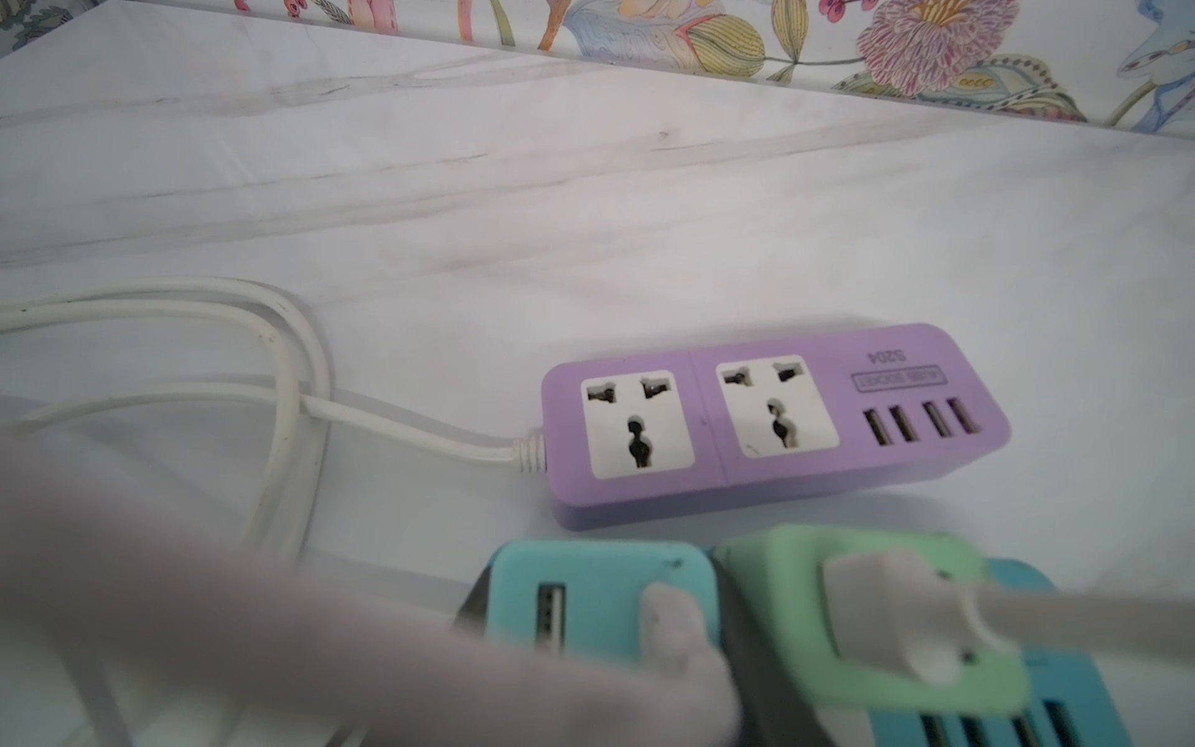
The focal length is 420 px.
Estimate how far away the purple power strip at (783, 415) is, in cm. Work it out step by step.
Physical span ≈ 15.4 cm
Edges: (546, 450), (985, 387)
Span in the image = √((985 − 546)² + (450 − 387)²) = 443 px
Distance = focal length × physical span ÷ span in the image = 420 × 15.4 ÷ 443 = 14.6 cm
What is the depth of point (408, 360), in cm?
18.4
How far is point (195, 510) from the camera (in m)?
0.15
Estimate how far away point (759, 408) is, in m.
0.14
